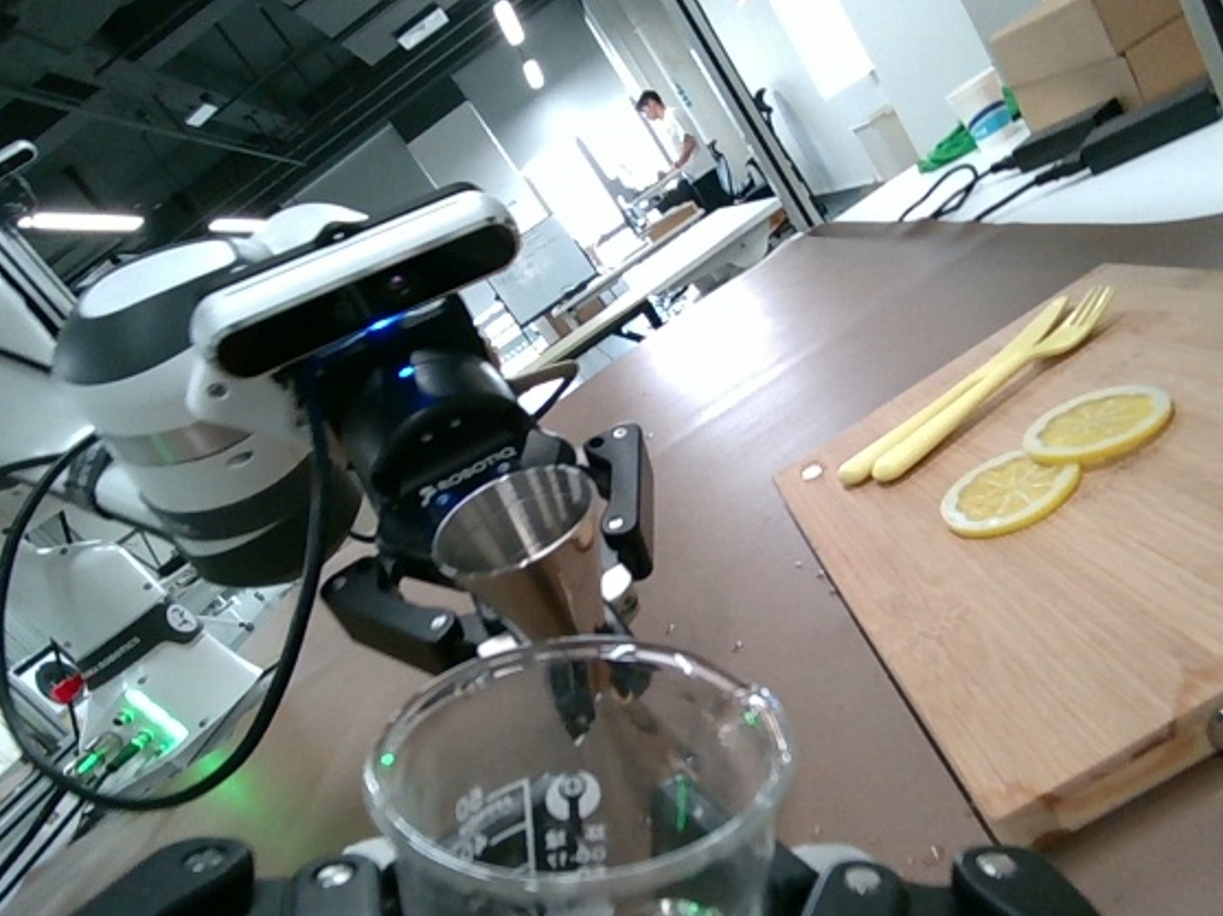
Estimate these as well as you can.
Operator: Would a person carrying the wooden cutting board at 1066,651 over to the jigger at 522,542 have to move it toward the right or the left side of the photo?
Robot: Left
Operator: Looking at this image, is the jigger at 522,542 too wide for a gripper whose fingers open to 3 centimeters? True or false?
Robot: True
